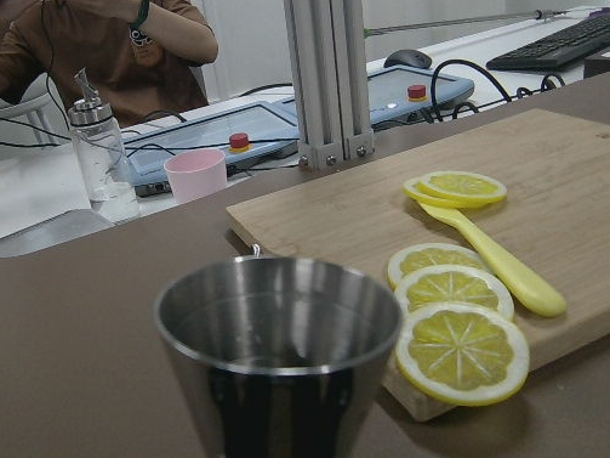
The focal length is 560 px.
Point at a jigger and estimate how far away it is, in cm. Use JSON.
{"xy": [278, 341], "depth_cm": 18.7}
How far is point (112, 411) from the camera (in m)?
0.29
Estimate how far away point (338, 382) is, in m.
0.14
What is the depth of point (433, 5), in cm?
245.1
